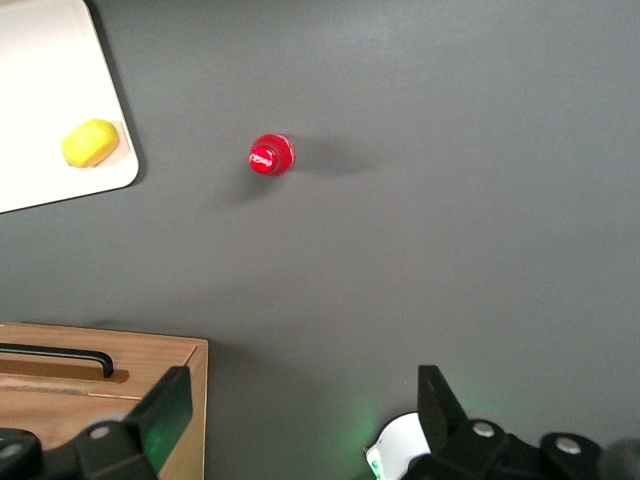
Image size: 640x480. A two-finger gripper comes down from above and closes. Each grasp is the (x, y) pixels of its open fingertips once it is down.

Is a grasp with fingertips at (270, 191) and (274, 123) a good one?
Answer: Yes

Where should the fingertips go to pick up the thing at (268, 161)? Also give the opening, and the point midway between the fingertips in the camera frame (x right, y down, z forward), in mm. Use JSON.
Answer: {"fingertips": [[268, 120], [270, 193]], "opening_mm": 87, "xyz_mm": [-67, -100, 467]}

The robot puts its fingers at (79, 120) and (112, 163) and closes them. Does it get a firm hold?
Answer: Yes

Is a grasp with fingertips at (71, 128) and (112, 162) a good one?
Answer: Yes

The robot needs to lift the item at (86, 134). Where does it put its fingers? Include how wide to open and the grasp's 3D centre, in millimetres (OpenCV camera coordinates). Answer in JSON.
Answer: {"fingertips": [[74, 123], [112, 163]], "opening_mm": 71, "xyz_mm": [-329, -138, 544]}

